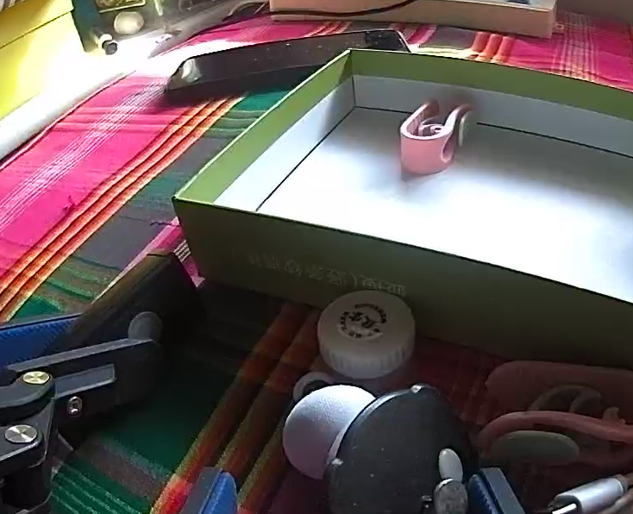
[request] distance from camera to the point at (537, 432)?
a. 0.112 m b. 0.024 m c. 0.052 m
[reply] a
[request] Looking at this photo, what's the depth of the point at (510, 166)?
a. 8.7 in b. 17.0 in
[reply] a
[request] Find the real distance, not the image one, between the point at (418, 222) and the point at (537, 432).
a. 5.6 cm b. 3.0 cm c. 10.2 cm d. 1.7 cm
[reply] c
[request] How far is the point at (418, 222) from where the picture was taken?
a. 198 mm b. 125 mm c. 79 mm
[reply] a
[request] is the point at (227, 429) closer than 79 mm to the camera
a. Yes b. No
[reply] b
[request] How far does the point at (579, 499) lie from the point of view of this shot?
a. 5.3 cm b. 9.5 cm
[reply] b
